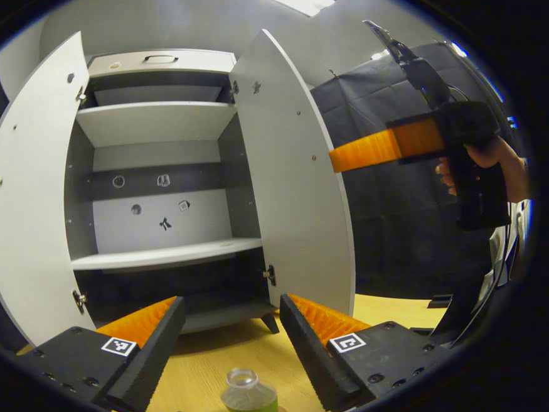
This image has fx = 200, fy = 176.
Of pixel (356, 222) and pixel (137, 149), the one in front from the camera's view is pixel (137, 149).
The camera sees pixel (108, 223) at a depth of 48.8 cm.
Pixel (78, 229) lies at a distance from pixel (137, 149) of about 39.4 cm.
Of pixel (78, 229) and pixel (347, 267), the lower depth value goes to pixel (347, 267).
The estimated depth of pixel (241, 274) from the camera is 62.3 cm.
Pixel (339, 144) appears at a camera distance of 110.2 cm.
